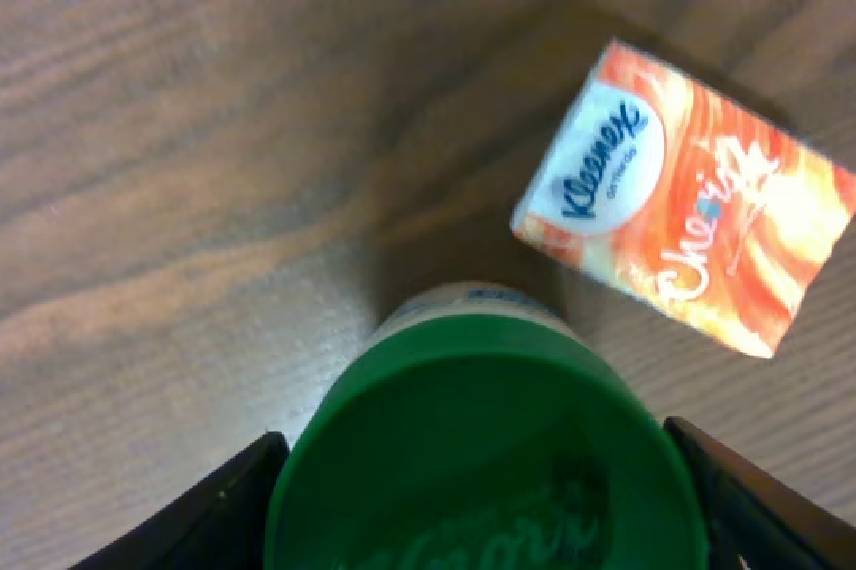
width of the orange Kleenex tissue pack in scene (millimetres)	52
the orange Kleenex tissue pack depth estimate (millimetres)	123
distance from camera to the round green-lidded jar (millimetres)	77
